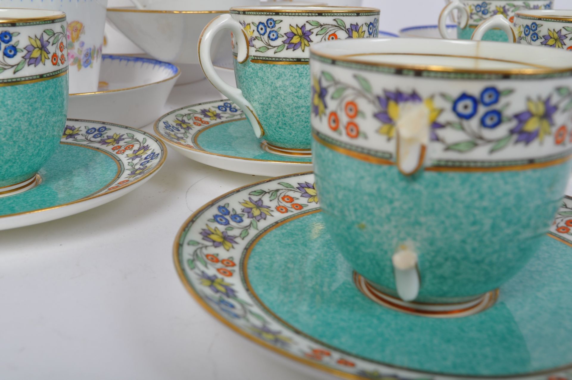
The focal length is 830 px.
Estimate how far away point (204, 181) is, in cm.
34.4
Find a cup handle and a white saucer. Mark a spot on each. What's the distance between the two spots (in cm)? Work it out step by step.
Cup handle: pixel (241, 59), depth ≈ 34.1 cm
White saucer: pixel (127, 91), depth ≈ 37.2 cm
Difference across the image ≈ 5.4 cm
Depth difference = 37.2 − 34.1 = 3.1 cm
Straight-line distance = √(difference across the image² + depth difference²) = √(5.4² + 3.1²) = 6.2 cm
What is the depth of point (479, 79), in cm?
21.8
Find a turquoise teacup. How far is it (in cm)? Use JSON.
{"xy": [279, 64], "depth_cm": 33.2}
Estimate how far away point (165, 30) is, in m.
0.432
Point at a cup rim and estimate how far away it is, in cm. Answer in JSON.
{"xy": [303, 8], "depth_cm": 35.2}
